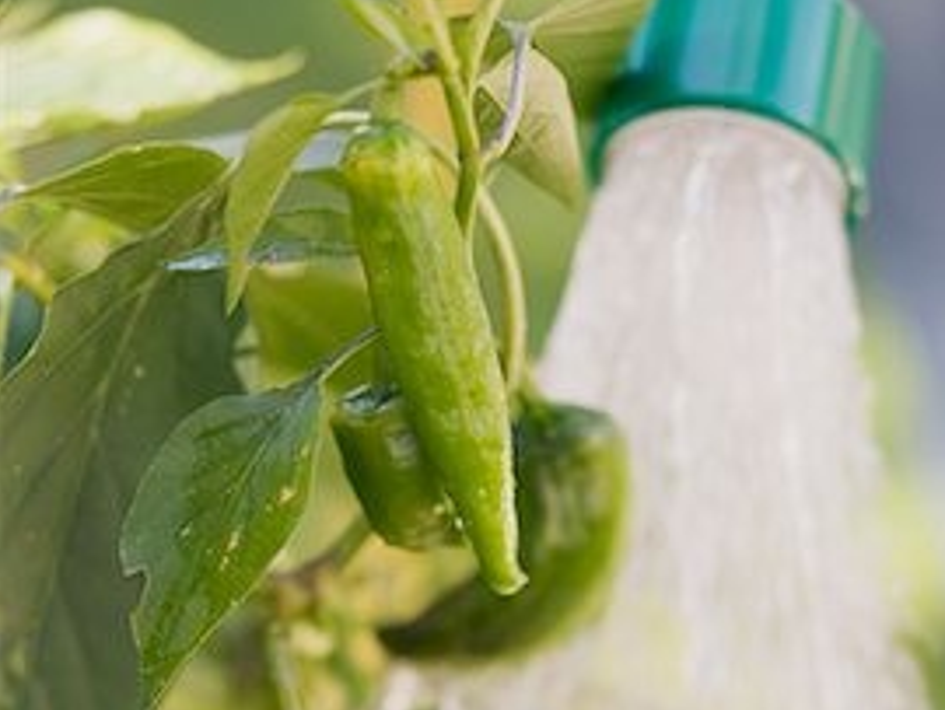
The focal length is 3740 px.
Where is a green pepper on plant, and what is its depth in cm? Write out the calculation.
Position in the image: (435, 334)
Edges: (376, 124), (509, 592)
Size in the image = √((509 - 376)² + (592 - 124)²) = 487 px
Actual size ≈ 9.4 cm
Depth = focal length × actual size / size in the image = 3740 × 9.4 / 487 = 72.2 cm
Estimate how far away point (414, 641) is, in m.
0.865
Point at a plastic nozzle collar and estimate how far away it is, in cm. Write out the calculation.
Position in the image: (757, 50)
Edges: (645, 22), (876, 85)
Size in the image = √((876 - 645)² + (85 - 22)²) = 239 px
Actual size ≈ 5.4 cm
Depth = focal length × actual size / size in the image = 3740 × 5.4 / 239 = 84.5 cm
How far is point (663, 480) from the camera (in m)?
0.908
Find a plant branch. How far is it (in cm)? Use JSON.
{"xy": [453, 99], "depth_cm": 72.1}
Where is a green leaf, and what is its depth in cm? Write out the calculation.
Position in the image: (215, 519)
Edges: (148, 701), (306, 379)
Size in the image = √((306 - 148)² + (701 - 379)²) = 359 px
Actual size ≈ 6.9 cm
Depth = focal length × actual size / size in the image = 3740 × 6.9 / 359 = 71.9 cm
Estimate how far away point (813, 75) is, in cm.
84.0
